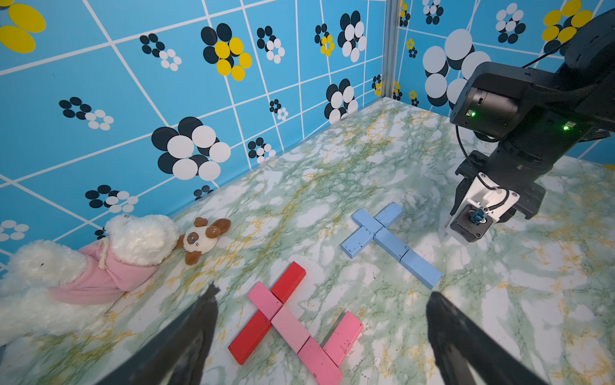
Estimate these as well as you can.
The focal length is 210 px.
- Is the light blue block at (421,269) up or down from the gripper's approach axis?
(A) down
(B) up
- (A) down
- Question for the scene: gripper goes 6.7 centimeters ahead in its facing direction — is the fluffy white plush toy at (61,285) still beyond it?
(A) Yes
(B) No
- (A) Yes
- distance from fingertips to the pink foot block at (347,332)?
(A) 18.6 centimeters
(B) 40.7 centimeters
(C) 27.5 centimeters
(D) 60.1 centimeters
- (C) 27.5 centimeters
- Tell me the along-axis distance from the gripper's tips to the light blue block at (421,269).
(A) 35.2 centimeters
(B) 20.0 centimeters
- (B) 20.0 centimeters
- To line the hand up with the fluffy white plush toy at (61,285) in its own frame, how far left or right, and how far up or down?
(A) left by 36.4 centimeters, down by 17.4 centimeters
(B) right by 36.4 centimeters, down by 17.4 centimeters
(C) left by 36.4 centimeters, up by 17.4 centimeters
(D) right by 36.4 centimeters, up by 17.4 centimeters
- (A) left by 36.4 centimeters, down by 17.4 centimeters
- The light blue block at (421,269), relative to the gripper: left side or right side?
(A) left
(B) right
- (B) right
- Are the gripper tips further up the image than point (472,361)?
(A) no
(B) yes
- (B) yes
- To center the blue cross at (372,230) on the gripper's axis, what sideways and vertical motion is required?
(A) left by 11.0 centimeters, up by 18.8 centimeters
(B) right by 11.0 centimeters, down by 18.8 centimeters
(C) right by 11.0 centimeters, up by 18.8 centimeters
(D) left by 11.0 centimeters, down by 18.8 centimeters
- (B) right by 11.0 centimeters, down by 18.8 centimeters
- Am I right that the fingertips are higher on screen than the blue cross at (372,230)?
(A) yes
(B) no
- (B) no
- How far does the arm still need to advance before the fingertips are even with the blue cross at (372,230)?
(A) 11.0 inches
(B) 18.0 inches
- (A) 11.0 inches
